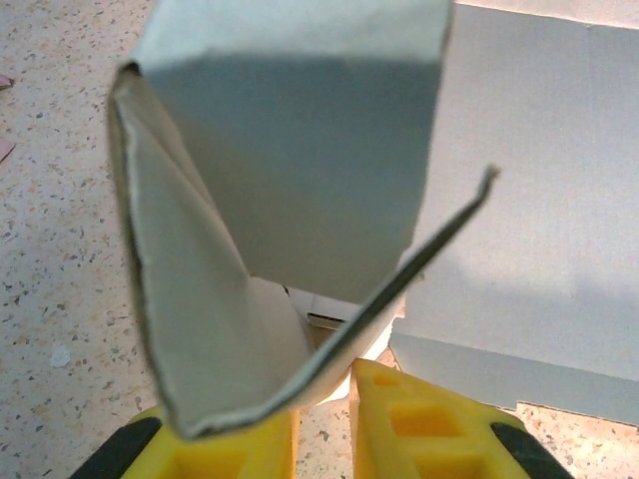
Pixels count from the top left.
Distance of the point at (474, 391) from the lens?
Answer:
14.1 cm
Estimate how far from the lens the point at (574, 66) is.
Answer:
20.5 cm
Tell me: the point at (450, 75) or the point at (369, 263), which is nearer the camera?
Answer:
the point at (369, 263)
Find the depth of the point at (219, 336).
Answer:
6.1 cm
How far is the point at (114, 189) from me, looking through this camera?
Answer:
17.6 cm
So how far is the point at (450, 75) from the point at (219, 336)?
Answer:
19.4 cm
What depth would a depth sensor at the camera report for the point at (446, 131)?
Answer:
18.8 cm
